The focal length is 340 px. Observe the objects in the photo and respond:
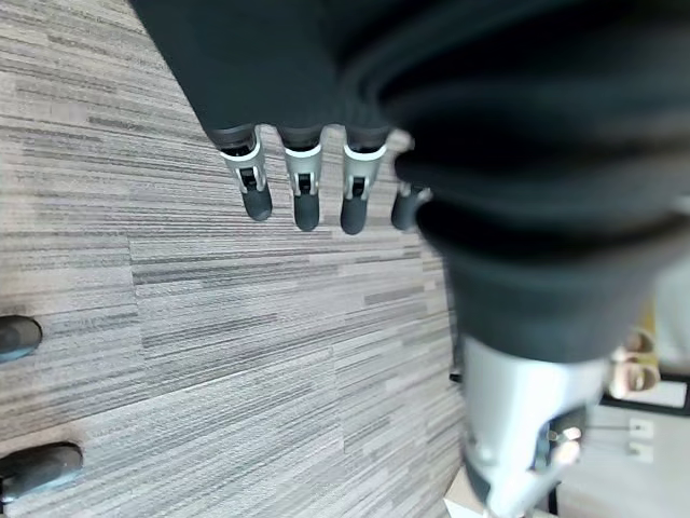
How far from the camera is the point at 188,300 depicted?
1.973 ft

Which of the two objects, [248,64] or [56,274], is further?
[56,274]

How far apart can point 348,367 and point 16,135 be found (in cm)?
74.3

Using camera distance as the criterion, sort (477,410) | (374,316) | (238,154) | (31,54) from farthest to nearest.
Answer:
(374,316) → (31,54) → (238,154) → (477,410)

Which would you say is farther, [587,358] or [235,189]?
[235,189]

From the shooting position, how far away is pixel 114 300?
0.524 meters

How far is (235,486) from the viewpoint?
649 millimetres

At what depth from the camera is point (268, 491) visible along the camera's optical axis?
69.7cm

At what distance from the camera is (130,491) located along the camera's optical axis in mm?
529

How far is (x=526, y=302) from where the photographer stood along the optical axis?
6.5cm

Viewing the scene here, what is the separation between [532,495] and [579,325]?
0.093 metres

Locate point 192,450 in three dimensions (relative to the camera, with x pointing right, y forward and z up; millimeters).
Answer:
(-282, 596, -304)

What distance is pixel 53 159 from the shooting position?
1.569 feet

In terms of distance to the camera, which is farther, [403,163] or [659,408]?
[659,408]

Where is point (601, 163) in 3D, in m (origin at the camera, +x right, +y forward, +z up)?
(0.034, 0.045, 0.016)

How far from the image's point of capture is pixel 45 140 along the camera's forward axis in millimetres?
472

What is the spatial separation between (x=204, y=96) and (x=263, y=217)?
10.1cm

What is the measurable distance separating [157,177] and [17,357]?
327 mm

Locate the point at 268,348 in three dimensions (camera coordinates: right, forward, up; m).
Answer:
(-0.175, 0.712, -0.146)

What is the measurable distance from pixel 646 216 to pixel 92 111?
681 millimetres

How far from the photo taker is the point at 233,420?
65.2cm

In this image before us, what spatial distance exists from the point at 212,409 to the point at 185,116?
53.7cm

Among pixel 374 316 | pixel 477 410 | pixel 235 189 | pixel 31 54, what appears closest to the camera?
pixel 477 410
